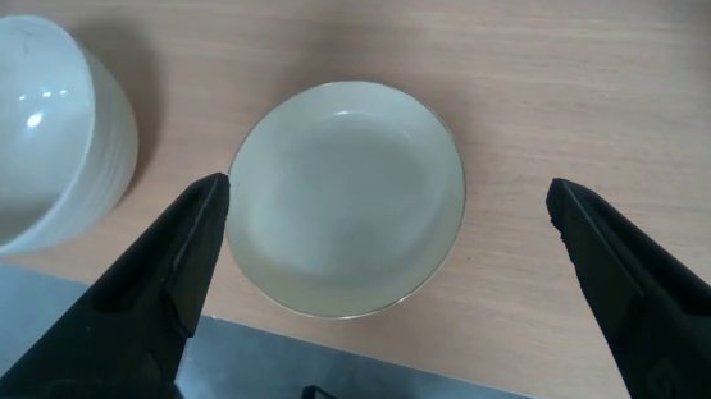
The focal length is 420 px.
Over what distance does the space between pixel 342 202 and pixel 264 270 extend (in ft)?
0.217

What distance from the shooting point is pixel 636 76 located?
0.855 feet

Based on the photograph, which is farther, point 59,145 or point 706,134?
point 59,145

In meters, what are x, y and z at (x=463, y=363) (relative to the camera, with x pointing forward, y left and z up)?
(0.239, -0.062, -0.094)

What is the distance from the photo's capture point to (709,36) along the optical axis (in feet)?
0.842

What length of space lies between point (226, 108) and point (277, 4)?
0.098 m

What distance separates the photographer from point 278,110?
10.97 inches

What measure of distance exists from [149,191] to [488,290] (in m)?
0.255

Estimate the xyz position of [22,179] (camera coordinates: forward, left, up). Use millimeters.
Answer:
(308, 244, 15)

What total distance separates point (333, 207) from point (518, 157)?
122mm

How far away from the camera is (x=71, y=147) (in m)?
0.330

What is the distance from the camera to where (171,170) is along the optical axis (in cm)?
32.1

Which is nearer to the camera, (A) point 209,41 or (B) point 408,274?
(B) point 408,274

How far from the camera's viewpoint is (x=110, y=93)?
25.8 cm

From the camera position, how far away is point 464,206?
0.243 m

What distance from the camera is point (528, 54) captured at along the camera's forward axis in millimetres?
282

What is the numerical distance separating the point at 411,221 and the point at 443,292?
47 mm

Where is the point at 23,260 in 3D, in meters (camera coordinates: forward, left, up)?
(0.333, 0.263, -0.048)

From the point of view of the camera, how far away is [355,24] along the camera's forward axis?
32.0cm

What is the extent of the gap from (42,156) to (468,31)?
33.2cm
